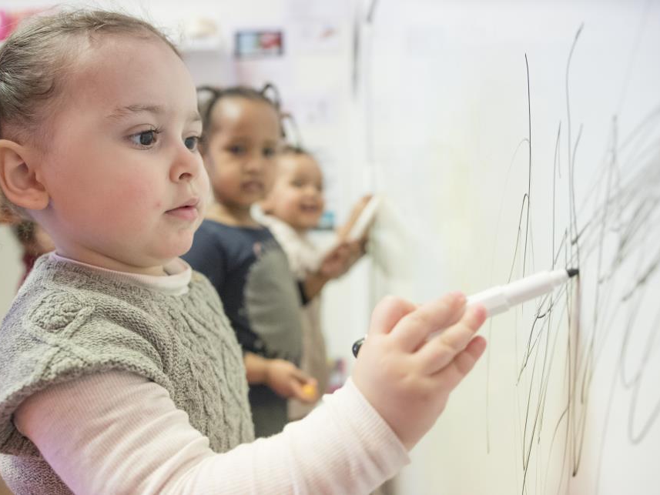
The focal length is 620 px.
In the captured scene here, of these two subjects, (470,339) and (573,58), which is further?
(470,339)

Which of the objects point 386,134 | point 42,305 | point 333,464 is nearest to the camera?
point 333,464

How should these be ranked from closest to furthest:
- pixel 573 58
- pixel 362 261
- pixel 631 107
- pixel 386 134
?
pixel 631 107, pixel 573 58, pixel 386 134, pixel 362 261

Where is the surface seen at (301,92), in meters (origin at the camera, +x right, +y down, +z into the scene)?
(-0.09, -0.49, 1.96)

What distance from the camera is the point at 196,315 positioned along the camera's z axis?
513 millimetres

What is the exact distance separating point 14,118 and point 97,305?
0.15 m

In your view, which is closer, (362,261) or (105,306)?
(105,306)

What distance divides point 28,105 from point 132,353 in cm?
19

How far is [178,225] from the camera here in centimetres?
46

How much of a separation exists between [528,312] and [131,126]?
280mm

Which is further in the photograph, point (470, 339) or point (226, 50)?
point (226, 50)

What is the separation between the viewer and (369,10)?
4.19ft

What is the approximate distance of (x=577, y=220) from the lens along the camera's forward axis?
0.28 m

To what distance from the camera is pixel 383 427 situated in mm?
324

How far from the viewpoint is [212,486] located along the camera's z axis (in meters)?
0.33

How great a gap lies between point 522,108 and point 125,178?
26cm

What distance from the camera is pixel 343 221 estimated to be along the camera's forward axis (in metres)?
2.00

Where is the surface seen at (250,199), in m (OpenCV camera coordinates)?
(-0.14, -0.09, 1.11)

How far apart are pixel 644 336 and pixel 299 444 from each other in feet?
0.62

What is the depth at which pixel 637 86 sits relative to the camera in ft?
0.72

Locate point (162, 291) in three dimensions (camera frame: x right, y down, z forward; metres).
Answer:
(-0.13, 0.03, 0.49)

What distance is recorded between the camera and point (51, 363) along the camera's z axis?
1.14ft

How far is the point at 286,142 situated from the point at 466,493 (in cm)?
136
